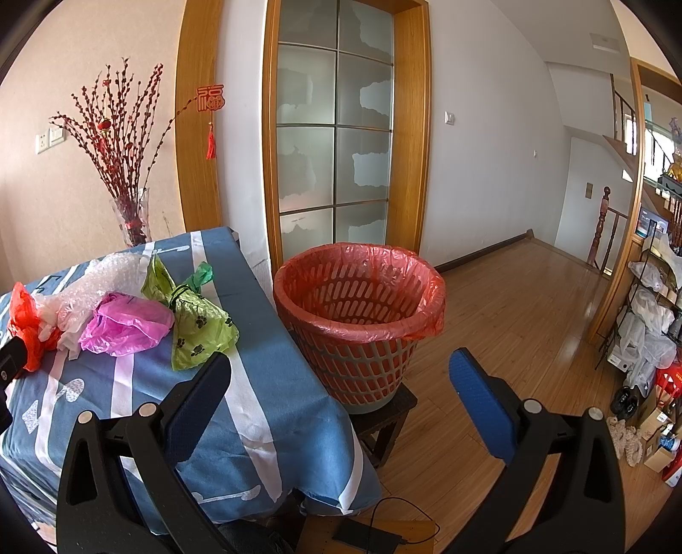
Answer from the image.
Which one is deeper in the image, pixel (320,411) or pixel (472,344)? Answer in a sentence.
Answer: Pixel (472,344) sits farther back.
Of pixel (211,351) and pixel (250,402), which one is farther from the camera? Answer in a sentence.
Answer: The farther one is pixel (211,351).
How much distance separates the camera from pixel (450,65)? Tell me briefly.
Answer: Looks like 125 cm.
Compute the depth of pixel (538,188) in camera coordinates. Answer in a sentence.
Answer: It's roughly 273 cm from the lens.
Range to pixel (368,55)? Answer in a sentence.
Answer: The depth is 123 cm.
